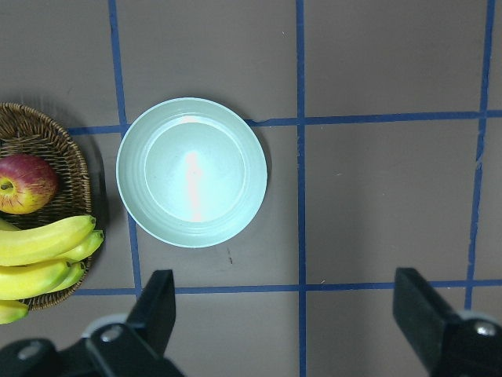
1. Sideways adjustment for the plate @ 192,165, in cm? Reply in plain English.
10.7 cm left.
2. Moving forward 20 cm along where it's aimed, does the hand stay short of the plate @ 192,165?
yes
